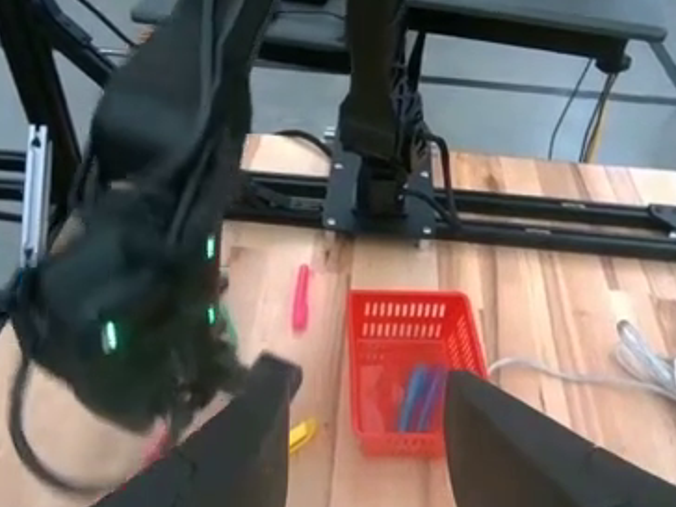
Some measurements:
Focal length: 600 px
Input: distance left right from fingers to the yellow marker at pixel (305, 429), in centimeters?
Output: 1.8 centimeters to the left, more or less.
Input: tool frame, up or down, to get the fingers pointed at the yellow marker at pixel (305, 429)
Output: It's down in the gripper's frame.
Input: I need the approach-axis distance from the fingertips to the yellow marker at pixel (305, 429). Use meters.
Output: Around 0.344 meters forward.
